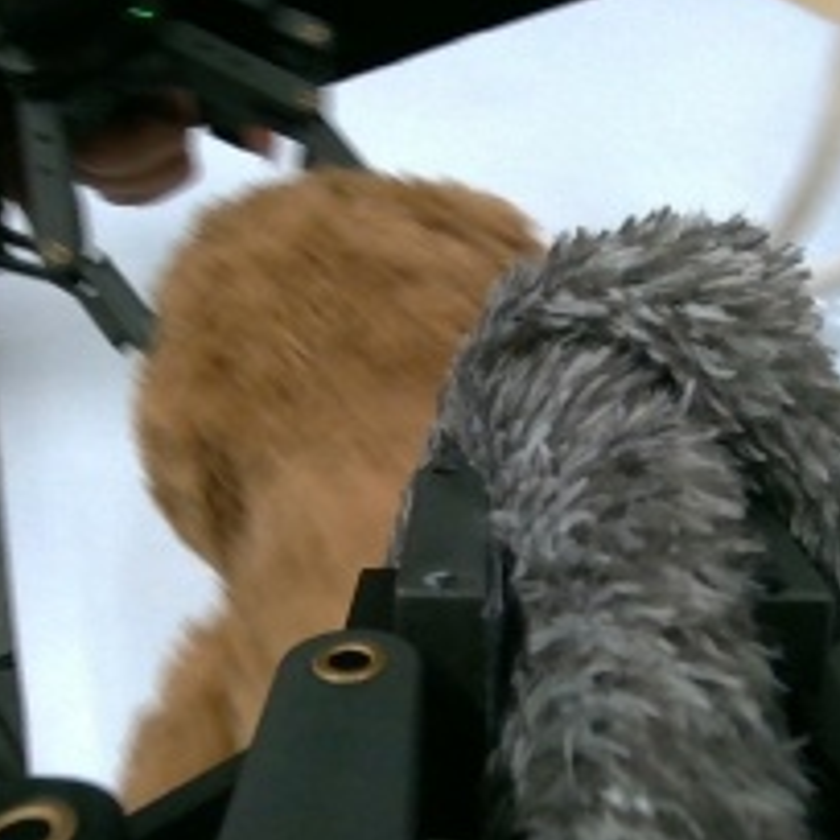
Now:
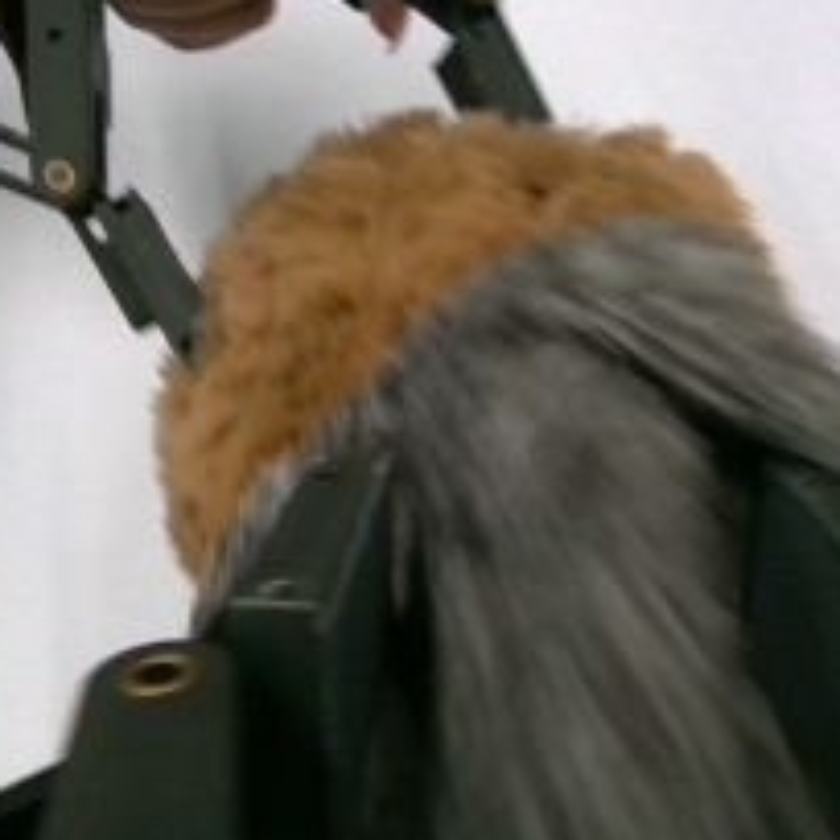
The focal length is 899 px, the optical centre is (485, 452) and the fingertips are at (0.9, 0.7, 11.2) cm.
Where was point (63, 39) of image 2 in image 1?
[52, 173]
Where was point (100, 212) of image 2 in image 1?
[87, 274]
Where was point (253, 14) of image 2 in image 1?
[176, 172]
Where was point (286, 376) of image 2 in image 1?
[227, 360]
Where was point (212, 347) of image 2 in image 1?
[168, 347]
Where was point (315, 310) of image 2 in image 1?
[238, 313]
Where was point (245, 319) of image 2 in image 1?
[187, 326]
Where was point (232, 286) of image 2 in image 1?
[176, 308]
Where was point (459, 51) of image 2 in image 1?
[308, 143]
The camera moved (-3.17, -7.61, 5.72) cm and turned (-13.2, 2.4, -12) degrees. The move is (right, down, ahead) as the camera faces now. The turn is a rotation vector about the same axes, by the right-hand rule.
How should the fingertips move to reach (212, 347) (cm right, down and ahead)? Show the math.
In image 1: (168, 347)
Lens distortion: small
Corrected for the turn = (168, 347) rotated by (13.2, -2.4, 12) degrees = (157, 50)
Disparity in y = 50 − 347 = -297 px
Pixels from centre = 50 − 452 = -402 px
Depth = (focal length × move down − pixels from centre × move ahead) ÷ disparity = (899 × (-7.61) − (-402) × 5.72) ÷ (-297) = (-6841.39 − (-2299.44)) ÷ (-297) = -4541.95 ÷ (-297) = 15.3 cm
Right of the camera = (x − centre x) × depth ÷ focal length = (212 − 485) × 15.3 ÷ 899 = -4.6 cm
Down from the camera = (y − centre y) × depth ÷ focal length = (347 − 452) × 15.3 ÷ 899 = -1.8 cm
Offset = (right, down, depth) − fingertips = (-4.6, -1.8, 15.3) − (0.9, 0.7, 11.2) = (-5.5, -2.5, 4.1) cm
If I closed now, would that point be between the fingertips? no
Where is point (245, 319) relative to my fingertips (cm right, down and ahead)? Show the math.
In image 1: (187, 326)
Lens distortion: small
Corrected for the turn = (187, 326) rotated by (13.2, -2.4, 12) degrees = (180, 31)
Disparity in y = 31 − 319 = -288 px
Pixels from centre = 31 − 452 = -421 px
Depth = (focal length × move down − pixels from centre × move ahead) ÷ disparity = (899 × (-7.61) − (-421) × 5.72) ÷ (-288) = (-6841.39 − (-2408.12)) ÷ (-288) = -4433.27 ÷ (-288) = 15.4 cm
Right of the camera = (x − centre x) × depth ÷ focal length = (245 − 485) × 15.4 ÷ 899 = -4.1 cm
Down from the camera = (y − centre y) × depth ÷ focal length = (319 − 452) × 15.4 ÷ 899 = -2.3 cm
Offset = (right, down, depth) − fingertips = (-4.1, -2.3, 15.4) − (0.9, 0.7, 11.2) = (-5.0, -3.0, 4.2) cm
If I closed now, would that point be between the fingertips? no
